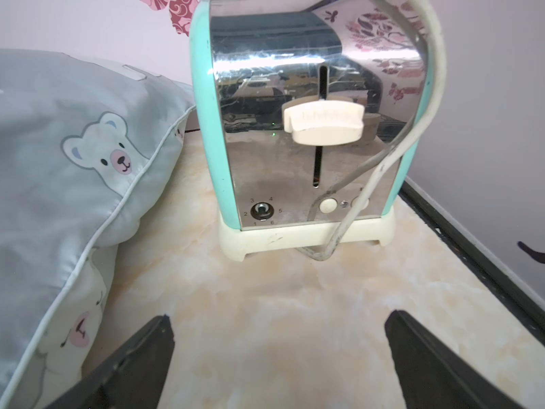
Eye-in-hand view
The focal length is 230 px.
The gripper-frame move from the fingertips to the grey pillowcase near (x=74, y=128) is 17 centimetres to the left, 5 centimetres up and 12 centimetres forward.
